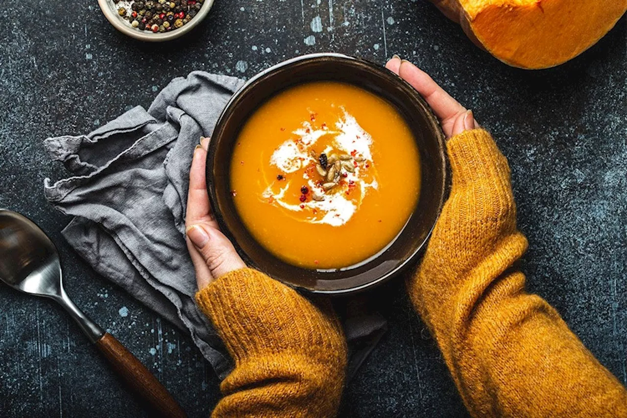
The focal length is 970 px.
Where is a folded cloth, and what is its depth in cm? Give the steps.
Location: (154, 207)
Edge pixels: (96, 129), (349, 375)
Size in the image = √((349 − 96)² + (375 − 129)²) = 353 px
Real size ≈ 26.5 cm
Distance from the camera = focal length × real size / size in the image = 970 × 26.5 / 353 = 72.8 cm
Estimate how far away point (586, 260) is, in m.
0.750
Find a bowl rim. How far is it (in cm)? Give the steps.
Location: (380, 73)
Edge pixels: (214, 127), (440, 212)
Size in the image = √((440 − 214)² + (212 − 127)²) = 241 px
Real size ≈ 16.5 cm
Distance from the camera = focal length × real size / size in the image = 970 × 16.5 / 241 = 66.4 cm
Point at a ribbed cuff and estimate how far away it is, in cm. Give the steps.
Location: (264, 317)
Edge pixels: (196, 295), (342, 341)
Size in the image = √((342 − 196)² + (341 − 295)²) = 153 px
Real size ≈ 10.8 cm
Distance from the camera = focal length × real size / size in the image = 970 × 10.8 / 153 = 68.5 cm
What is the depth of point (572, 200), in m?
0.749
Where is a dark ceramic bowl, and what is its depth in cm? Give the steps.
Location: (365, 82)
Edge pixels: (243, 87), (419, 253)
Size in the image = √((419 − 243)² + (253 − 87)²) = 242 px
Real size ≈ 16.8 cm
Distance from the camera = focal length × real size / size in the image = 970 × 16.8 / 242 = 67.3 cm
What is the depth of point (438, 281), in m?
0.687
